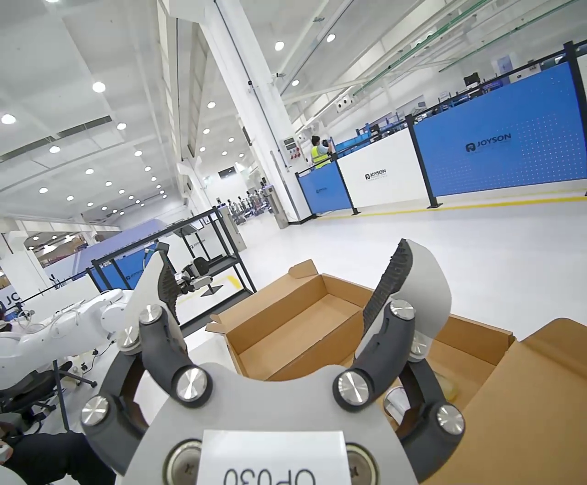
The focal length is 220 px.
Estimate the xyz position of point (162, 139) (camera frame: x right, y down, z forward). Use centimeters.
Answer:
(-312.1, -259.4, 586.8)

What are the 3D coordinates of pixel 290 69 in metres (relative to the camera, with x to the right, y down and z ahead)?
(0.227, -3.894, 5.018)

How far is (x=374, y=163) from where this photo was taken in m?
3.280

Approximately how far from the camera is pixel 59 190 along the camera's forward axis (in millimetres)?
5272

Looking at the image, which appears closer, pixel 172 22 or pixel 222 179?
pixel 172 22

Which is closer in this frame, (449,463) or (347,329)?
(449,463)

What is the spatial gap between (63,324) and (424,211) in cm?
328.7

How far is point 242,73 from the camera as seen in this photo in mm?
3576

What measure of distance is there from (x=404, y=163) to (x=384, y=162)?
0.288 metres

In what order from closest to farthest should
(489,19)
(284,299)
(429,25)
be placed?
(284,299) < (489,19) < (429,25)

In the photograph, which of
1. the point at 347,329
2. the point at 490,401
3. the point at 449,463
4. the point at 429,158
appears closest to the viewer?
the point at 449,463

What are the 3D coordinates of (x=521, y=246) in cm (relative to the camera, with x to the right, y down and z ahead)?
(167.3, 6.3, 141.3)

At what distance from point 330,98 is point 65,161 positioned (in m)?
6.396

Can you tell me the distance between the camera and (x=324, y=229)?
3872 millimetres

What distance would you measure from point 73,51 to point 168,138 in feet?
9.932

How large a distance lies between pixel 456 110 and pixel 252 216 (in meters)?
4.559

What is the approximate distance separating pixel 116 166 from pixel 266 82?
4.531 metres

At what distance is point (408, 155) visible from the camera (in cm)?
280.8

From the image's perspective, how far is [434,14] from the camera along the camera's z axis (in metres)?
3.732

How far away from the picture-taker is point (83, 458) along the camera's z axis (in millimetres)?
533

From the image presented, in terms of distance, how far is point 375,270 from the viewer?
198.8cm

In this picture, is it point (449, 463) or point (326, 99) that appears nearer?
point (449, 463)

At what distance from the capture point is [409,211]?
2.999 meters
